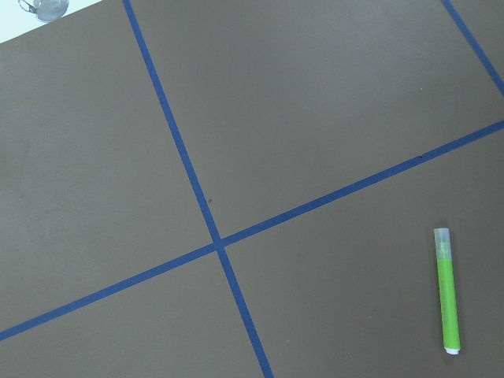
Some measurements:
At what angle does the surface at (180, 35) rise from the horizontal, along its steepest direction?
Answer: 0 deg
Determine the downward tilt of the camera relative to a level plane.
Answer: 76 deg
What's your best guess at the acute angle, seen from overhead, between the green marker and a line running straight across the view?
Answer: 89 deg
